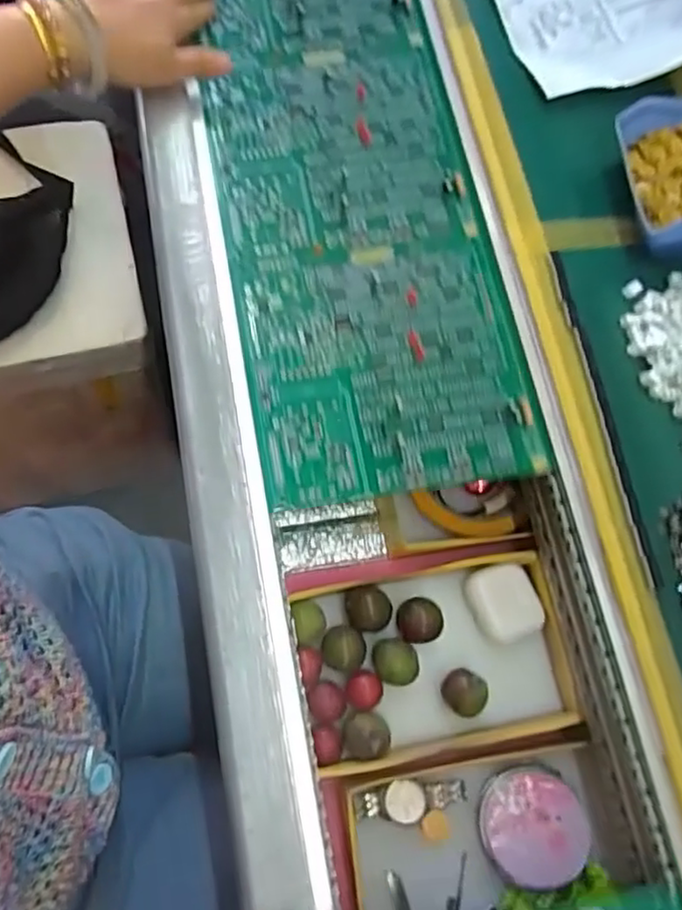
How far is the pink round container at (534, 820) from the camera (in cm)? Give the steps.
Edges: (534, 764), (534, 891)
True size ≈ 8.3 cm
Apparent size = 891 - 764 = 127 px
Focal length ≈ 650 px
Depth = focal length × true size / apparent size = 650 × 8.3 / 127 = 42.5 cm
